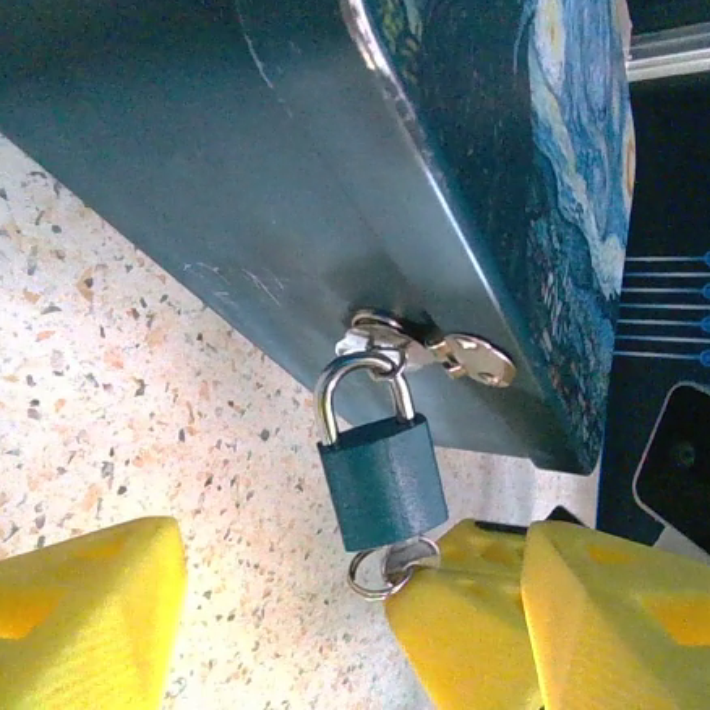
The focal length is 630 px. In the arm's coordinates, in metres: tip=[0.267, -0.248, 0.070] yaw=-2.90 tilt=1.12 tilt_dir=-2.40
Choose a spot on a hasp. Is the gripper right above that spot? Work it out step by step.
Hasp: at (435, 344)
Going straight down, the gripper lands at: (84, 490)
Gap right in the picture ≈ 0.038 m
Gap up in the picture ≈ 0.028 m
Picture right, in the arm's axes = (cos(yaw), sin(yaw)) = (cos(-2.90), sin(-2.90)) = (-0.971, -0.239)
Picture up, in the arm's axes = (-sin(yaw), cos(yaw)) = (0.239, -0.971)
Move = gap right · picture right + gap up · picture up = 0.038 · (-0.971, -0.239) + 0.028 · (0.239, -0.971) = (-0.030, -0.036) m
Target = tip + move = (0.267, -0.248) + (-0.030, -0.036) = (0.237, -0.284) m
Length of the move = √((-0.030)² + (-0.036)²) = 0.047 m
Lined up (within 0.02 m)? 0.047 ≥ 0.02, so no
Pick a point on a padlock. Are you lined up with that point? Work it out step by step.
Padlock: at (380, 475)
Going straight down, the gripper lands at: (84, 490)
Gap right in the picture ≈ 0.033 m
Gap up in the picture ≈ 0.001 m
Picture right, in the arm's axes = (cos(yaw), sin(yaw)) = (cos(-2.90), sin(-2.90)) = (-0.971, -0.239)
Picture up, in the arm's axes = (-sin(yaw), cos(yaw)) = (0.239, -0.971)
Move = gap right · picture right + gap up · picture up = 0.033 · (-0.971, -0.239) + 0.001 · (0.239, -0.971) = (-0.032, -0.009) m
Target = tip + move = (0.267, -0.248) + (-0.032, -0.009) = (0.235, -0.257) m
Length of the move = √((-0.032)² + (-0.009)²) = 0.033 m
Lined up (within 0.02 m)? 0.033 ≥ 0.02, so no
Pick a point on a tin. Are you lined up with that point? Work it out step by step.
Tin: at (230, 143)
Going straight down, the gripper lands at: (84, 490)
Gap right in the picture ≈ -0.011 m (as if seen from straight overhead; perspective puts the point's pixel right of the landing spot)
Gap up in the picture ≈ 0.058 m
Picture right, in the arm's axes = (cos(yaw), sin(yaw)) = (cos(-2.90), sin(-2.90)) = (-0.971, -0.239)
Picture up, in the arm's axes = (-sin(yaw), cos(yaw)) = (0.239, -0.971)
Move = gap right · picture right + gap up · picture up = -0.011 · (-0.971, -0.239) + 0.058 · (0.239, -0.971) = (0.025, -0.054) m
Target = tip + move = (0.267, -0.248) + (0.025, -0.054) = (0.292, -0.302) m
Length of the move = √(0.025² + (-0.054)²) = 0.060 m
Lined up (within 0.02 m)? 0.060 ≥ 0.02, so no
